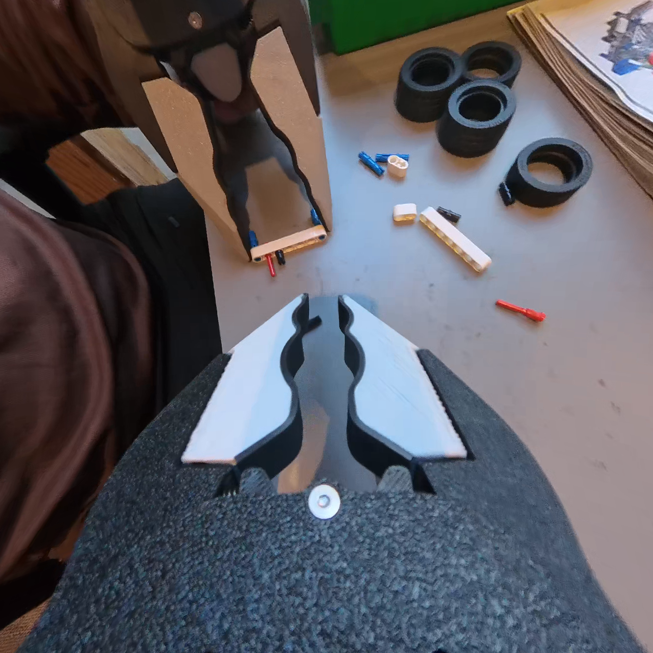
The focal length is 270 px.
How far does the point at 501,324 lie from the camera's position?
0.164 meters

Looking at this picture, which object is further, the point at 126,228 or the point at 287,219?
the point at 126,228

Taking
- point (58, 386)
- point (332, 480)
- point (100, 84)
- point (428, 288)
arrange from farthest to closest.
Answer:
1. point (100, 84)
2. point (58, 386)
3. point (428, 288)
4. point (332, 480)

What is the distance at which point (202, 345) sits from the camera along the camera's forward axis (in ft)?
0.947

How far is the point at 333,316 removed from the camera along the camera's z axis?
18.1 centimetres

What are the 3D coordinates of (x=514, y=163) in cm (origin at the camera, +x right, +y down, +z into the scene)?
(12.2, -10.6, 17.7)

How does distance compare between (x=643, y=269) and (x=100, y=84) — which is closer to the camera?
(x=643, y=269)

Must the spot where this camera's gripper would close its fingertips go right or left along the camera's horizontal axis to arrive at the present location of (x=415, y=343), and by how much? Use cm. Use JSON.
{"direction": "right", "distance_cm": 5.5}

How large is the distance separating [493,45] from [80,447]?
0.430m

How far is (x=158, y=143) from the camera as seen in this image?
0.150m

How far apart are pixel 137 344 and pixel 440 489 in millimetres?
289

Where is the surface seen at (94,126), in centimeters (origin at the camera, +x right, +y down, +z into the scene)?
(-23.4, -20.1, 27.6)

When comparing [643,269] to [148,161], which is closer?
[643,269]

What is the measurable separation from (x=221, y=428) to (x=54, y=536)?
11.92 inches

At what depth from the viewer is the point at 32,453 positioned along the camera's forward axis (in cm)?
19.0

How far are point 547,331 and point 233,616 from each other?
0.623ft

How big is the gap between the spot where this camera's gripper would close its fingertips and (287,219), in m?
0.088

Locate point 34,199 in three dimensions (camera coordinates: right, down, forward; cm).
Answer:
(-40.2, -17.5, 37.7)

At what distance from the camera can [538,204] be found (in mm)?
176

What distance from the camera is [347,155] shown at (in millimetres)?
211

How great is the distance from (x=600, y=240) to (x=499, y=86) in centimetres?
11.9

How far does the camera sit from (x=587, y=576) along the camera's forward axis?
47 millimetres

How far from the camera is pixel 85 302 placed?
0.225 m

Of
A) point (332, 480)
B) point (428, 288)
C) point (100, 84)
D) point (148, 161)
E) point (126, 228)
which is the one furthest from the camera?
point (148, 161)

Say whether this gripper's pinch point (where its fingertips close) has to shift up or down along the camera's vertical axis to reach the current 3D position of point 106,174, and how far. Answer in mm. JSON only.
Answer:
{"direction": "up", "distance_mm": 351}

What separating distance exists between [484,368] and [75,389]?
28.9cm

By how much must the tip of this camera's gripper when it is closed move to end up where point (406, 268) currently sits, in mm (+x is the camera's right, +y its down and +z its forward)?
(53, -24, 29)
